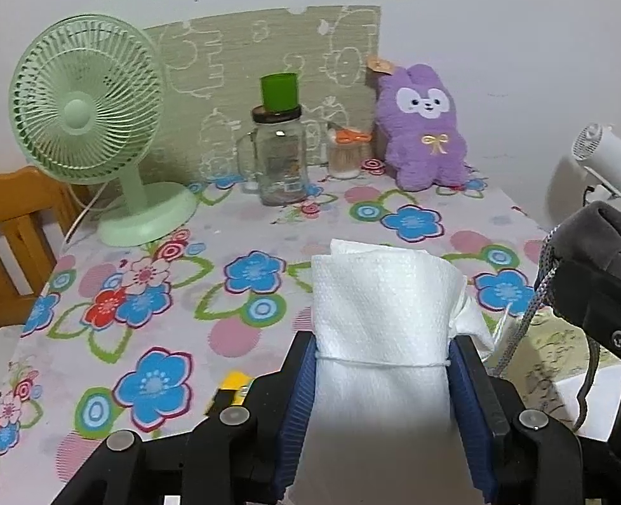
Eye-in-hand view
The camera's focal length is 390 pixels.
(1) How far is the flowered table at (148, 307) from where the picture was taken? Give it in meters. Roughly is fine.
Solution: 0.42 m.
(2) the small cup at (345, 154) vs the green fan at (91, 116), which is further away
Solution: The small cup.
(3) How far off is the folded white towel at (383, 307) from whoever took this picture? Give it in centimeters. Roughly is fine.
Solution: 10 cm.
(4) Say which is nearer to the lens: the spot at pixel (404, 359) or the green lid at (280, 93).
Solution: The spot at pixel (404, 359).
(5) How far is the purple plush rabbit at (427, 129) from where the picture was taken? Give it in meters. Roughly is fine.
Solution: 0.56 m.
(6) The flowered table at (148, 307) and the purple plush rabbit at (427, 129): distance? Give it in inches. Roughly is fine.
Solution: 18 in.
